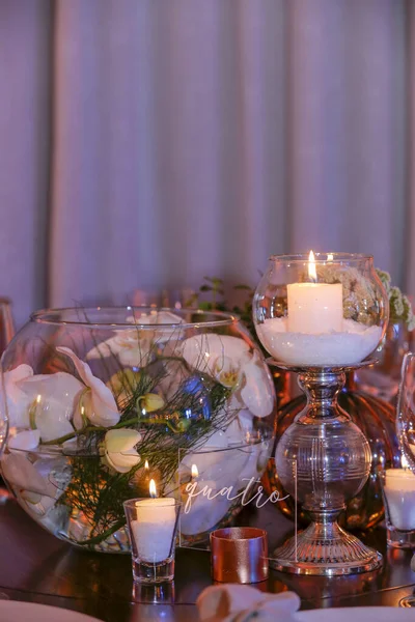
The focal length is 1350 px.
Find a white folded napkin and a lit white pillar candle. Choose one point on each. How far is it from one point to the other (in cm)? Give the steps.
White folded napkin: at (245, 604), depth ≈ 92.5 cm
Lit white pillar candle: at (314, 305), depth ≈ 110.5 cm
Difference in the image plane ≈ 21.5 cm
Depth difference = 110.5 − 92.5 = 18.0 cm
Total distance = √(difference in the image plane² + depth difference²) = √(21.5² + 18.0²) = 28.0 cm
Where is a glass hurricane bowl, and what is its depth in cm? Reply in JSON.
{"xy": [321, 309], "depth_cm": 110.5}
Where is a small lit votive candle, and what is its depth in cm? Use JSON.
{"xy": [153, 536], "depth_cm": 106.5}
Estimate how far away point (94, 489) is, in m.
1.117
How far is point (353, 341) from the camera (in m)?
1.100
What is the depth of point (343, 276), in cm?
112.3
